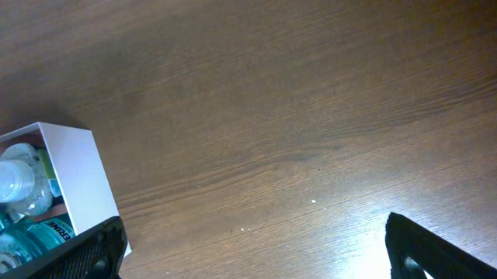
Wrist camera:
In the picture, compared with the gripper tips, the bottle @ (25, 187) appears higher.
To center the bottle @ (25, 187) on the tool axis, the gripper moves 22.7 cm left and 8.0 cm down.
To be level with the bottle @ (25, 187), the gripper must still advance 13.8 cm.
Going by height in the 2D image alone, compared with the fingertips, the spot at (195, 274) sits lower.
